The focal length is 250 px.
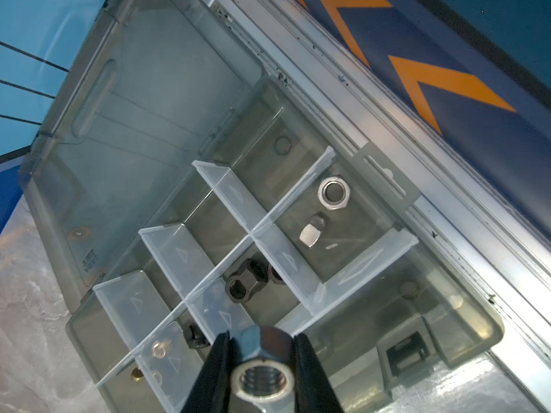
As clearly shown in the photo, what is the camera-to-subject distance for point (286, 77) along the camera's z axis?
9.32 inches

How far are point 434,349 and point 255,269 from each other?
5.05 inches

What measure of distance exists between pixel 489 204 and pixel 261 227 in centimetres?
19.4

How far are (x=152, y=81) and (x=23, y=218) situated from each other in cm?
27.7

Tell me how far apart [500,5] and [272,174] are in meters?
0.154

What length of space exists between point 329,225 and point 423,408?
146 mm

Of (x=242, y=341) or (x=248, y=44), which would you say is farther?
(x=248, y=44)

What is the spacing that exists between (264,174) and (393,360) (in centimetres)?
15.8

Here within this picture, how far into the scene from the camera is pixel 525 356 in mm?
191

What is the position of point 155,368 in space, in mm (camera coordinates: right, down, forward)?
(-102, 128, 206)

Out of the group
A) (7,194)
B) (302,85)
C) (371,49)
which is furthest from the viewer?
(7,194)

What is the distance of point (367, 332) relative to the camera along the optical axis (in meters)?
0.202

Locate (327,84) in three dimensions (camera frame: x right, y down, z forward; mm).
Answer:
(50, -113, 247)

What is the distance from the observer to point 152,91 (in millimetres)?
244

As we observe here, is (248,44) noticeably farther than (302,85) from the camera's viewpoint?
Yes

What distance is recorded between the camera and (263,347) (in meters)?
0.082

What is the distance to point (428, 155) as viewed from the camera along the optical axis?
0.747ft

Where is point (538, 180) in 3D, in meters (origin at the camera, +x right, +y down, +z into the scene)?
(0.161, -0.015, 0.162)

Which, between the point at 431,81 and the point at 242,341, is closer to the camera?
the point at 242,341

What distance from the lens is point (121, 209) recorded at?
268 millimetres

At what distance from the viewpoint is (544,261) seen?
0.210m

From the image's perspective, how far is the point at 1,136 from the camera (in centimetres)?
26.3

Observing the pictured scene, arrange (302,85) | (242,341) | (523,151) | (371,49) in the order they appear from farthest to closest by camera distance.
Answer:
(302,85) → (371,49) → (523,151) → (242,341)
